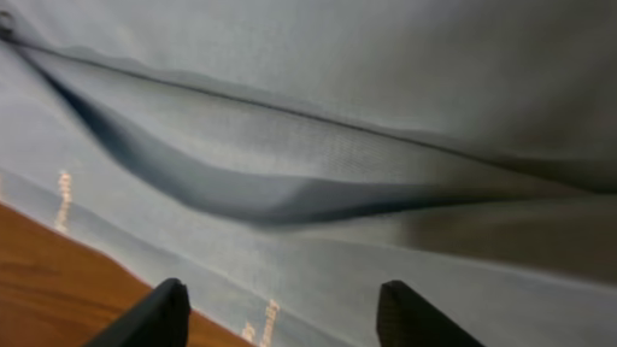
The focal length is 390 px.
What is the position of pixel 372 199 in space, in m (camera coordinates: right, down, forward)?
(0.021, 0.008, 0.130)

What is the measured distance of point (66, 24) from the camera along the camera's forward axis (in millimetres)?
161

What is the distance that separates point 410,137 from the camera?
0.390ft

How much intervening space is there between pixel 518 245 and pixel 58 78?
199 mm

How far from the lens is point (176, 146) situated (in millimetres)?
158

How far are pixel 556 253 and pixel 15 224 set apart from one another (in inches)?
11.51

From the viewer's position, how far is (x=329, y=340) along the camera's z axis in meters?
0.160

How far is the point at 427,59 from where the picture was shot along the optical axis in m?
0.109

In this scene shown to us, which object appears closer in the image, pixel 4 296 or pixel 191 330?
pixel 191 330

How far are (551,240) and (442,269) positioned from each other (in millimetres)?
32

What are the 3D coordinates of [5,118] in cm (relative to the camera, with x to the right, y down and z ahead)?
(-16.8, -3.0, 20.3)

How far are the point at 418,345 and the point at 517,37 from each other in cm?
7.6

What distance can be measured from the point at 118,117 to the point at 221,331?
0.112 m

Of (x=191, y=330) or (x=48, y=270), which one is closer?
(x=191, y=330)

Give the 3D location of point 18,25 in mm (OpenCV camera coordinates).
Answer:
(-139, -71, 174)

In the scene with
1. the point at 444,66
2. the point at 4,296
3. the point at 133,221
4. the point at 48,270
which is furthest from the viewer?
the point at 4,296

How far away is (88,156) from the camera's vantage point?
184 mm

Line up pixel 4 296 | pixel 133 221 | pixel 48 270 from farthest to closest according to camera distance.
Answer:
pixel 4 296 > pixel 48 270 > pixel 133 221

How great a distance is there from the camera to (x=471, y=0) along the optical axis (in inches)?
3.91

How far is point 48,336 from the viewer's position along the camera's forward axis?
27.8 cm

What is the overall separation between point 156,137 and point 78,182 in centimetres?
6.5

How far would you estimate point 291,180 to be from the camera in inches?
5.53

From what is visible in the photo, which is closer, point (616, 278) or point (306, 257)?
point (616, 278)
